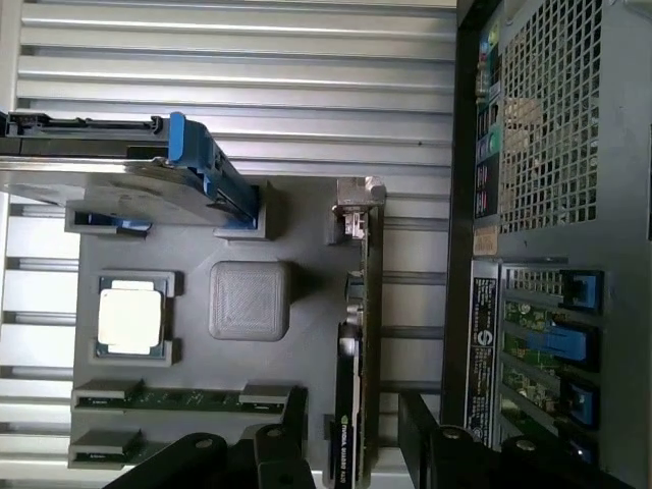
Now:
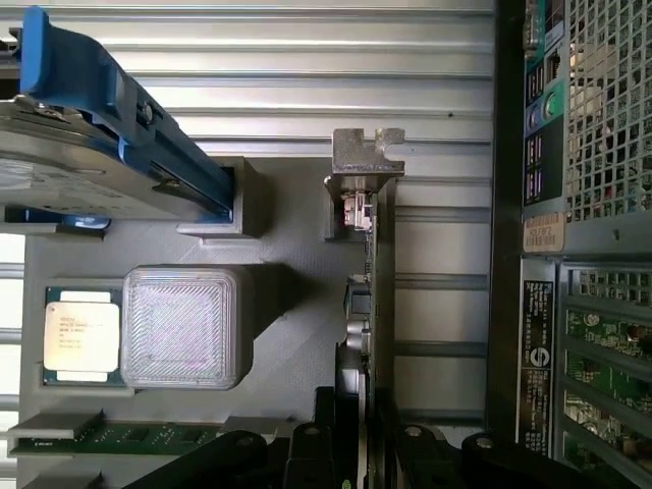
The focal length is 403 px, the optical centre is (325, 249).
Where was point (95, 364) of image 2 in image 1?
[140, 339]
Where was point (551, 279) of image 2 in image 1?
[495, 276]
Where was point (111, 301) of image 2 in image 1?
[154, 289]
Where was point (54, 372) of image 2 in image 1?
[106, 346]
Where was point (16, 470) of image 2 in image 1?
[70, 427]
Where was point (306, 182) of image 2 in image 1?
[311, 197]
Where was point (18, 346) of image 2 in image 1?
[67, 327]
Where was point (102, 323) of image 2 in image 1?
[147, 306]
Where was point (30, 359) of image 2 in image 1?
[85, 335]
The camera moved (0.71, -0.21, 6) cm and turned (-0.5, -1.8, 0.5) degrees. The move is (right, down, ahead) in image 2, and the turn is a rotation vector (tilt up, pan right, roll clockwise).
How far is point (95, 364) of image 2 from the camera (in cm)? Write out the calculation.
Match in image 1: (140, 339)
Lens distortion: small
With the camera's turn undone = (140, 339) rotated by (0.5, 1.8, -0.5) degrees = (156, 336)
Shift in x = 156 − 95 = 61 px
Pixels from centre = 156 − 325 = -169 px
Depth = (focal length × move right − pixels from centre × move ahead) ÷ shift = (403 × 0.71 − (-169) × 6) ÷ 61 = (286.13 − (-1014)) ÷ 61 = 1300.13 ÷ 61 = 21.3 cm
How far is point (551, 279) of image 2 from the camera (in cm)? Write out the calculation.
Match in image 1: (495, 276)
Lens distortion: small
With the camera's turn undone = (495, 276) rotated by (0.5, 1.8, -0.5) degrees = (510, 271)
Shift in x = 510 − 551 = -41 px
Pixels from centre = 510 − 325 = 185 px
Depth = (focal length × move right − pixels from centre × move ahead) ÷ shift = (403 × 0.71 − 185 × 6) ÷ (-41) = (286.13 − 1110) ÷ (-41) = -823.87 ÷ (-41) = 20.1 cm
